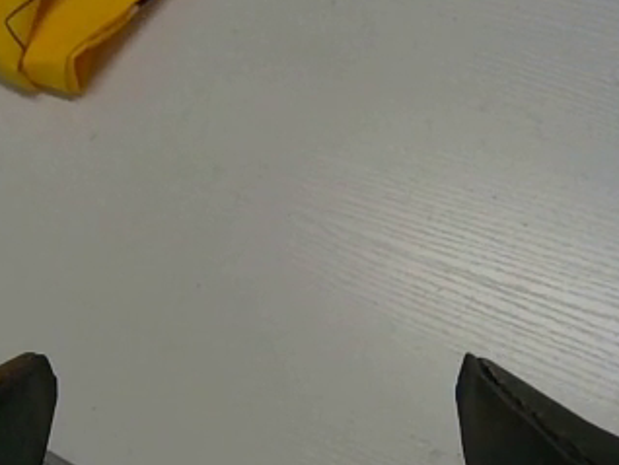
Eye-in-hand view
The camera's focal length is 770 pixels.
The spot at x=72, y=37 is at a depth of 53.8 cm.
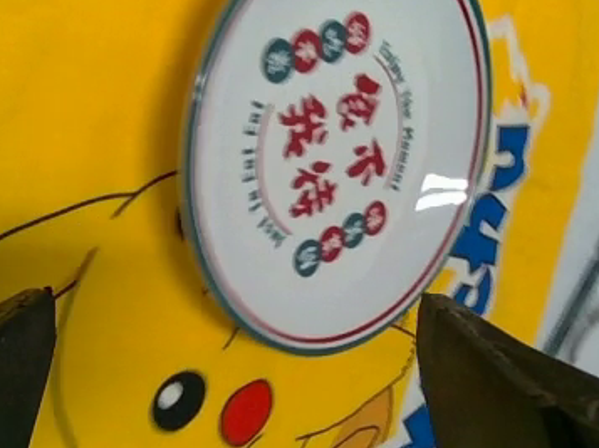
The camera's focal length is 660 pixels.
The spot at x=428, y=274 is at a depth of 38.3 cm.
